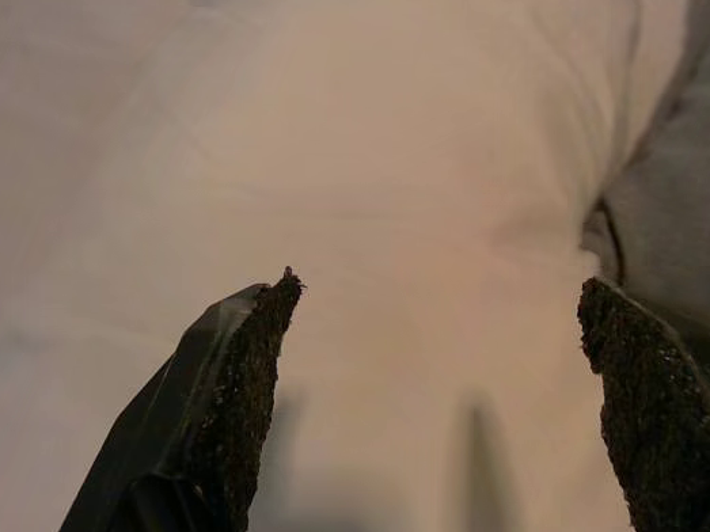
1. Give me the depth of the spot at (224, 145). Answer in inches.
Roughly 10.5 in from the viewpoint.
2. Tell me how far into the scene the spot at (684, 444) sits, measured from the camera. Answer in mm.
About 76 mm from the camera.
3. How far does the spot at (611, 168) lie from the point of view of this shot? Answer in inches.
Roughly 14.6 in from the viewpoint.
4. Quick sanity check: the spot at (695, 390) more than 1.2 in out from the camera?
yes
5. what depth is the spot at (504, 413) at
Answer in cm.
Looks like 21.7 cm.
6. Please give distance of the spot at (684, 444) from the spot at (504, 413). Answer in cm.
Approximately 14.6 cm.
